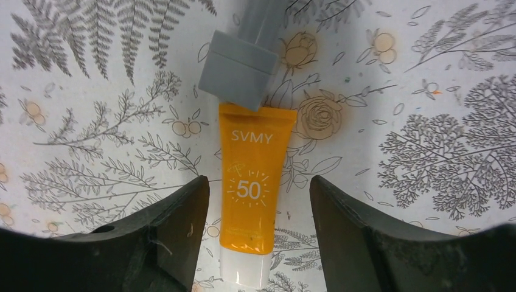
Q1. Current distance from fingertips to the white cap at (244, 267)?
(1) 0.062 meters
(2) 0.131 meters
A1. 1

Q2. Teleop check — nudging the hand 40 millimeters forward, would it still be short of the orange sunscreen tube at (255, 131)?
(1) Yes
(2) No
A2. 2

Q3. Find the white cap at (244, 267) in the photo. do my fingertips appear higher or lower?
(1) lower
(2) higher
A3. 2

